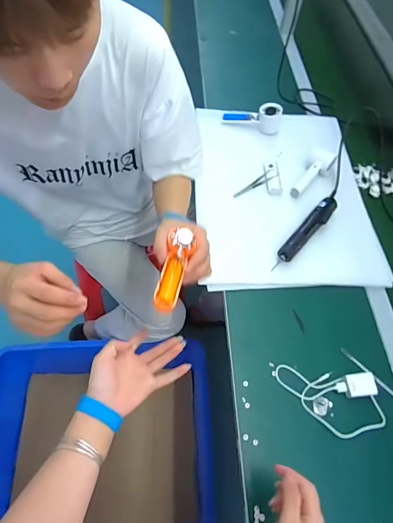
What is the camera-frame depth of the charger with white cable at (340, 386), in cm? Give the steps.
Edges: (272, 375), (376, 385)
Real span across the line of sight ~ 17.9 cm
Span in pixels = sqrt((376 - 272)**2 + (385 - 375)**2) = 104 px
Focal length ~ 350 px
Distance = focal length * real span / span in pixels = 350 * 17.9 / 104 = 60.2 cm
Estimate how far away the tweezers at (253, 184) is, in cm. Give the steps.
Edges: (233, 197), (278, 173)
Real span across the line of sight ~ 12.0 cm
Span in pixels = sqrt((278 - 233)**2 + (197 - 173)**2) = 51 px
Distance = focal length * real span / span in pixels = 350 * 12.0 / 51 = 82.4 cm
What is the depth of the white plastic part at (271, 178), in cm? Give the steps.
Edges: (269, 163), (276, 195)
Real span across the line of sight ~ 8.0 cm
Span in pixels = sqrt((276 - 269)**2 + (195 - 163)**2) = 33 px
Distance = focal length * real span / span in pixels = 350 * 8.0 / 33 = 84.8 cm
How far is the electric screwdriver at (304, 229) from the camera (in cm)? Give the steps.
Edges: (334, 198), (272, 270)
Real span across the line of sight ~ 20.5 cm
Span in pixels = sqrt((334 - 272)**2 + (270 - 198)**2) = 95 px
Distance = focal length * real span / span in pixels = 350 * 20.5 / 95 = 75.5 cm
